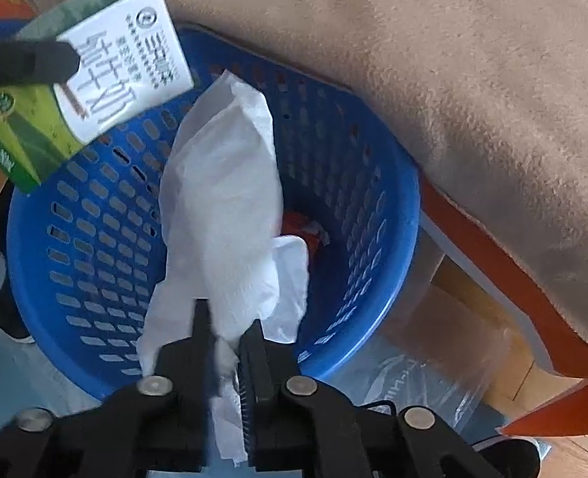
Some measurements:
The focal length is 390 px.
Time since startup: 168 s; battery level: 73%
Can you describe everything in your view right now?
A crumpled white tissue or paper towel hangs over a round blue plastic basket, with its lower end near my dark gripper. A green and white package is at the upper left, beside another dark part. A tan, fabric-like surface with a reddish-orange edge fills the upper right, and some clear plastic lies below it.
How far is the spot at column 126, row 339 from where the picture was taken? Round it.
Around 10 inches.
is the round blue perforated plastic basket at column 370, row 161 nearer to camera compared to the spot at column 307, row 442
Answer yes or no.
No.
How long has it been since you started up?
168 seconds
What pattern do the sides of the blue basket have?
They have rows of small elongated slots.
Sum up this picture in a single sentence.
A dark gripper is at a crumpled white tissue or paper towel over a blue plastic basket, with a green and white package at the upper left.
